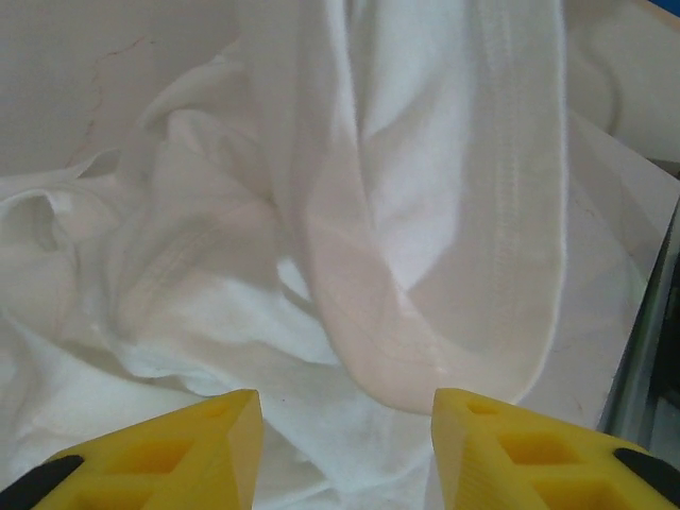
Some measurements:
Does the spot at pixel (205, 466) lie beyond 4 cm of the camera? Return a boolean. True
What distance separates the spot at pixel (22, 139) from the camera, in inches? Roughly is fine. 11 in.
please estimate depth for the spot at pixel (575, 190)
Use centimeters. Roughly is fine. 43 cm.
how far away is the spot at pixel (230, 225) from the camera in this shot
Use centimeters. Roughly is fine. 15 cm.
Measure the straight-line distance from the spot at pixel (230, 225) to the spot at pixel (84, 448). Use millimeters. 92 mm.
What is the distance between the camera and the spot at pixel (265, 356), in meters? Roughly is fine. 0.15 m.
